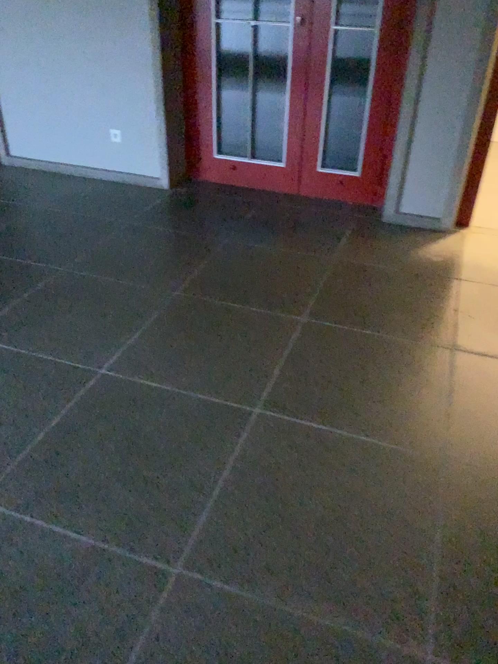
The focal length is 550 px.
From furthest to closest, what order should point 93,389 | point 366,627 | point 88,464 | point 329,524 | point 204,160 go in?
1. point 204,160
2. point 93,389
3. point 88,464
4. point 329,524
5. point 366,627

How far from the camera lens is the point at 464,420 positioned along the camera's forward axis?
204cm

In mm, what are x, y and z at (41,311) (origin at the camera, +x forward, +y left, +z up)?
(2617, 981, 64)

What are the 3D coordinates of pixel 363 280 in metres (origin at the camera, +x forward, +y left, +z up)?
(2.94, -0.61, 0.24)

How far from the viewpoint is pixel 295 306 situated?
2691 millimetres

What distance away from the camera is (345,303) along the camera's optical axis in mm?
2730

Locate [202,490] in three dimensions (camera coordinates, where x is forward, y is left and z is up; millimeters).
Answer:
(1747, 145, -525)

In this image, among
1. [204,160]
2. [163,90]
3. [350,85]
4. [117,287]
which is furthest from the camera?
[204,160]

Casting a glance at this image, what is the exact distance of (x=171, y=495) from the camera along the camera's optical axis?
173cm

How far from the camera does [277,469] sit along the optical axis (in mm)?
1824

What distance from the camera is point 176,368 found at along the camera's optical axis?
227 cm

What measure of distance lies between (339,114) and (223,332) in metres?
1.95

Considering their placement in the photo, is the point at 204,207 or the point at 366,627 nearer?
the point at 366,627

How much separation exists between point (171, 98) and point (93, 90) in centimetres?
56

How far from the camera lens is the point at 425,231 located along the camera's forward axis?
3500 millimetres

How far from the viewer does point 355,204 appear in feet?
12.5

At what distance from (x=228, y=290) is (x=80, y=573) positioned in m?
1.60

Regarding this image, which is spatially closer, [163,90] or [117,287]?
[117,287]

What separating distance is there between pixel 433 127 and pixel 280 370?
1932mm

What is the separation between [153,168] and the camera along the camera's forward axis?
13.2 ft

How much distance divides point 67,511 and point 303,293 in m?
1.57

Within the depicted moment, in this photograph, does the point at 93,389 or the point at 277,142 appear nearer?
the point at 93,389

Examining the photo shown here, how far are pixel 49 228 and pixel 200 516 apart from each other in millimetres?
2390
